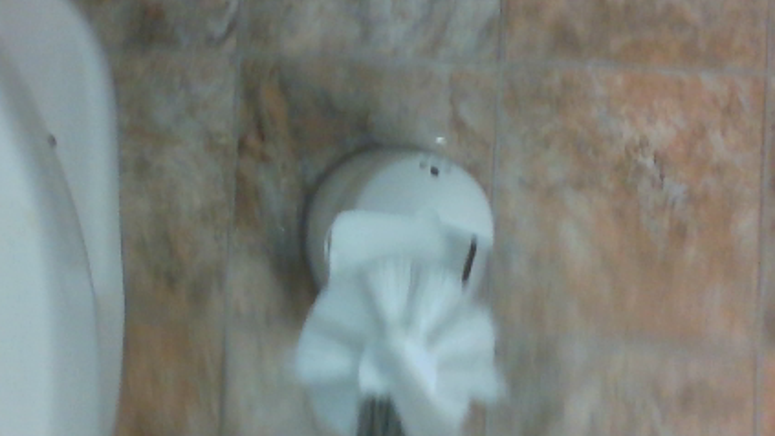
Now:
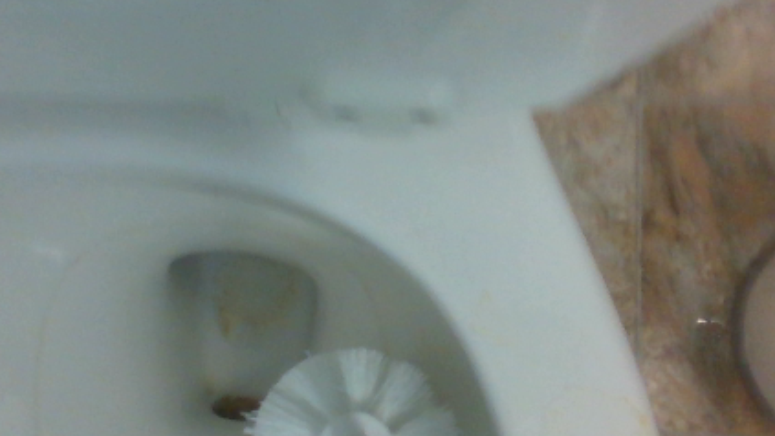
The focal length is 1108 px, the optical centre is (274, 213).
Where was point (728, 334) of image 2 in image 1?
[298, 234]
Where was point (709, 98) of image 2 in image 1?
[291, 50]
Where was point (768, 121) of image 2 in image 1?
[334, 70]
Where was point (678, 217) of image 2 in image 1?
[264, 142]
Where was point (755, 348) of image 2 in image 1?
[312, 246]
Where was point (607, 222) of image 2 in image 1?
[210, 146]
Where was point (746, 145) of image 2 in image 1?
[317, 88]
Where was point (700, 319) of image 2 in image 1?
[278, 222]
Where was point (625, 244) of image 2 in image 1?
[223, 164]
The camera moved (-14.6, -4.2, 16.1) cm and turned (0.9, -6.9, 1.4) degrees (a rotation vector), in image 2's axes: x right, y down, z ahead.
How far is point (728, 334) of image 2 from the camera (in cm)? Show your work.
In image 1: (298, 234)
Lens distortion: small
Without the rotation = (298, 234) rotated by (-0.9, 6.9, -1.4) degrees = (433, 249)
Disparity in x = 433 - 728 = -295 px
Pixels from centre = 433 - 274 = 159 px
Depth = (focal length * move right - pixels from centre * move ahead) / disparity = (1108 * (-14.6) - 159 * 16.1) / (-295) = (-16176.8 - 2559.9) / (-295) = -18736.7 / (-295) = 63.5 cm
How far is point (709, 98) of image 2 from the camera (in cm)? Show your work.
In image 1: (291, 50)
Lens distortion: small
Without the rotation = (291, 50) rotated by (-0.9, 6.9, -1.4) degrees = (421, 64)
Disparity in x = 421 - 709 = -288 px
Pixels from centre = 421 - 274 = 147 px
Depth = (focal length * move right - pixels from centre * move ahead) / disparity = (1108 * (-14.6) - 147 * 16.1) / (-288) = (-16176.8 - 2366.7) / (-288) = -18543.5 / (-288) = 64.4 cm
